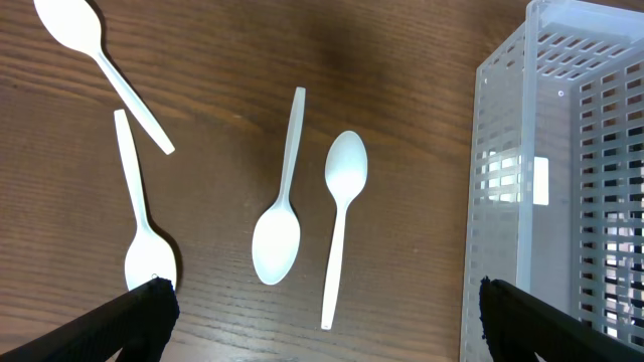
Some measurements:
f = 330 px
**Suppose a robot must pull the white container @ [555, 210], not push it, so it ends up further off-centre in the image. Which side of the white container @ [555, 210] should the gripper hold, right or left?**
Right.

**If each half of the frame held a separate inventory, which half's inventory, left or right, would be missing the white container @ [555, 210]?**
Left.

